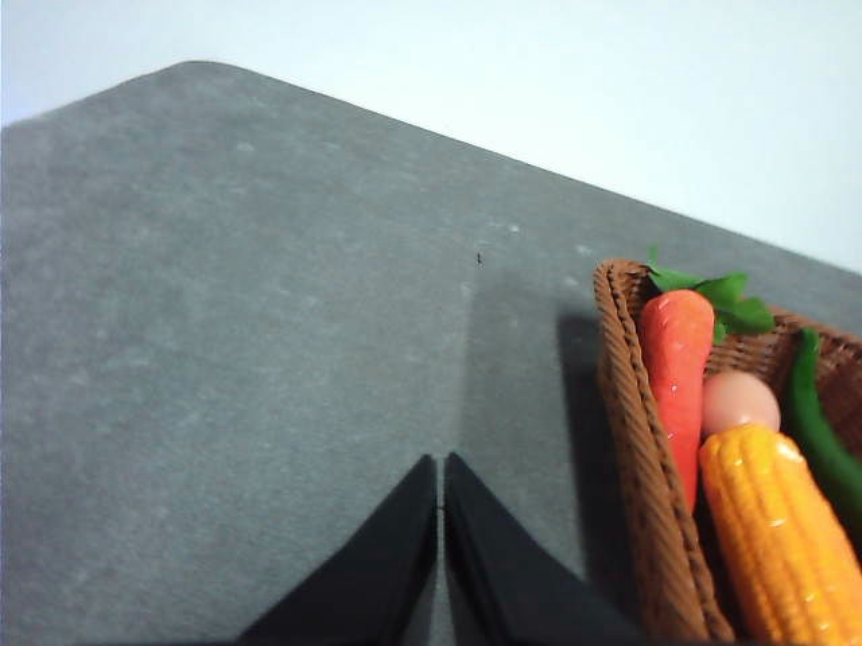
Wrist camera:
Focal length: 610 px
Input: If someone wrongly assumed the corn near (781, 540) and the green pod near (824, 431) were equally far from the camera, would they underestimate or overestimate how big the green pod near (824, 431) is compared with the corn near (781, 540)?
Output: Underestimate
Input: In standard pixel coordinates, does the carrot near (676, 384) have a smaller x-coordinate than the green pod near (824, 431)?
Output: Yes
Input: In image coordinates where y increases downward, which object has the bigger y value: the carrot near (676, 384) or the corn near (781, 540)?
Output: The corn
